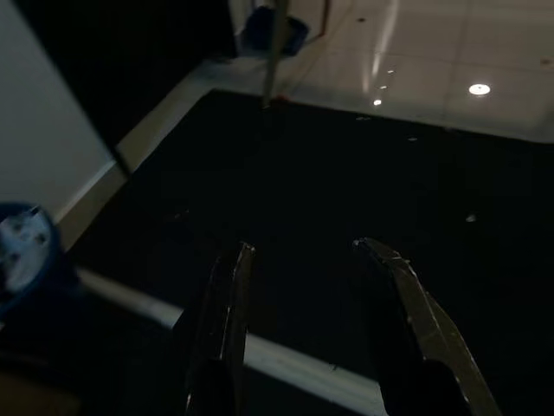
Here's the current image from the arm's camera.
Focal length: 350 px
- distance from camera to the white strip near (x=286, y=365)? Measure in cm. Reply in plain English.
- The white strip near (x=286, y=365) lies at roughly 81.9 centimeters from the camera.
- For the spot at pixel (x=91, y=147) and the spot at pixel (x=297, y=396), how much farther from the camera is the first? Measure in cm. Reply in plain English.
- From the camera, the spot at pixel (x=91, y=147) is more distant than the spot at pixel (x=297, y=396) by 28.9 centimeters.
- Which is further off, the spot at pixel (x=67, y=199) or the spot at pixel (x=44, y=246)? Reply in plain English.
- Of the spot at pixel (x=67, y=199) and the spot at pixel (x=44, y=246), the one sitting further away is the spot at pixel (x=67, y=199).
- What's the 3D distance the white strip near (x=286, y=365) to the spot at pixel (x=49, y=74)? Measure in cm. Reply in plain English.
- The distance separating the white strip near (x=286, y=365) and the spot at pixel (x=49, y=74) is roughly 92.8 centimeters.
